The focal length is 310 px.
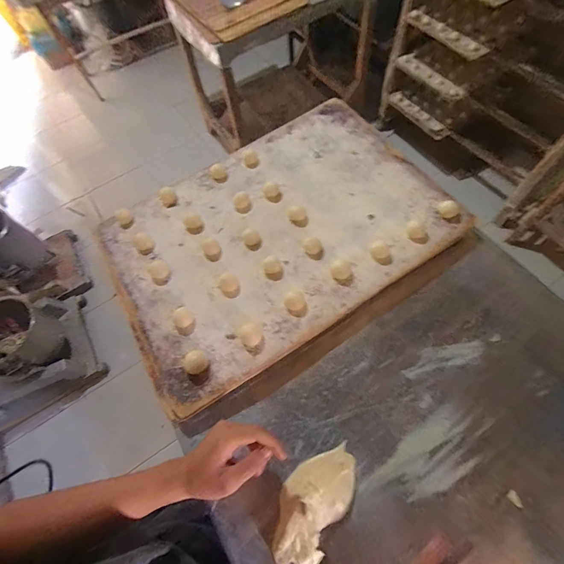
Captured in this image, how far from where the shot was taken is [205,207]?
2.031 feet

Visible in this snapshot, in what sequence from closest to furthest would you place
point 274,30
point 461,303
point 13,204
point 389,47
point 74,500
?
point 74,500
point 461,303
point 274,30
point 389,47
point 13,204

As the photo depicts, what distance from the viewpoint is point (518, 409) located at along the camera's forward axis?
0.452 metres

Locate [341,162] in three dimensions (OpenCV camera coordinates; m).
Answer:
(0.122, -0.245, 0.630)

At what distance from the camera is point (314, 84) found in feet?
7.345

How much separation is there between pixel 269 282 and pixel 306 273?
6.6 centimetres

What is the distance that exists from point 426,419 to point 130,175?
7.524ft

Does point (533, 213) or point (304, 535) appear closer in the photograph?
point (304, 535)

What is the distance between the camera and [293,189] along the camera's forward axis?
2.021 ft

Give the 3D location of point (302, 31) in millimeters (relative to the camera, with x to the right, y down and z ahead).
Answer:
(138, -1667, 2045)

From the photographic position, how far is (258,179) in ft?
2.081

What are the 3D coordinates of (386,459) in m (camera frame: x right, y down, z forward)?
(0.148, 0.254, 0.438)

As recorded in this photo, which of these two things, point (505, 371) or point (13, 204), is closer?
point (505, 371)

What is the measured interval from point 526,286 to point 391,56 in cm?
159.9

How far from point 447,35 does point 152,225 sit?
1.478 meters

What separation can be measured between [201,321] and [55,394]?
1293 mm

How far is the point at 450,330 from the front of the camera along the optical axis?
50.9 centimetres

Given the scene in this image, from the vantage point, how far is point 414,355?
0.498 m

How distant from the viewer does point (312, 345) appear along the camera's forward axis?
1.788 ft

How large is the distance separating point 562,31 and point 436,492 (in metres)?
1.765

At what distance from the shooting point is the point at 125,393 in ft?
4.883

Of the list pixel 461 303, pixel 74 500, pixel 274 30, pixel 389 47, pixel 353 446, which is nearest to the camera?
pixel 74 500

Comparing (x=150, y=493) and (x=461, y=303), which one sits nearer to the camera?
(x=150, y=493)
